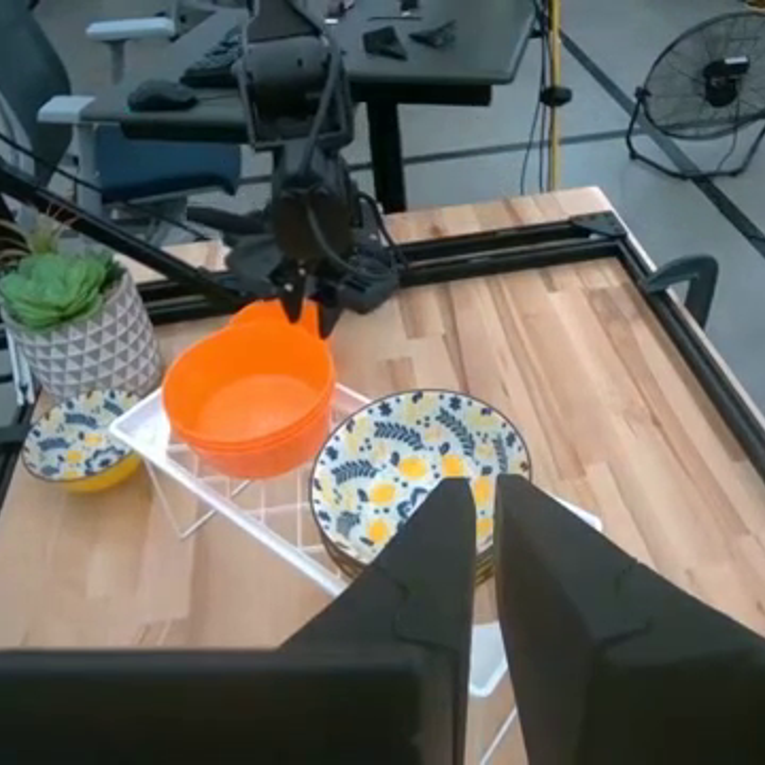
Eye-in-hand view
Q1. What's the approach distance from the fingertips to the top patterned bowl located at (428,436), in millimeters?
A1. 297

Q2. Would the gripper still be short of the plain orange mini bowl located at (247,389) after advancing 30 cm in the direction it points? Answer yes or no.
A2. yes

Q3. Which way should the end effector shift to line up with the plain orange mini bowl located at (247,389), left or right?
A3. left

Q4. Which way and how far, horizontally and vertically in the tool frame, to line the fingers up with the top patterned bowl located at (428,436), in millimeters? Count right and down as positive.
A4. (-5, 125)

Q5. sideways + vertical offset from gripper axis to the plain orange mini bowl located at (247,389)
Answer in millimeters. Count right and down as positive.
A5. (-141, 131)

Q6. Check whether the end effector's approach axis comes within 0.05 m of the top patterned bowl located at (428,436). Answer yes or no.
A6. no

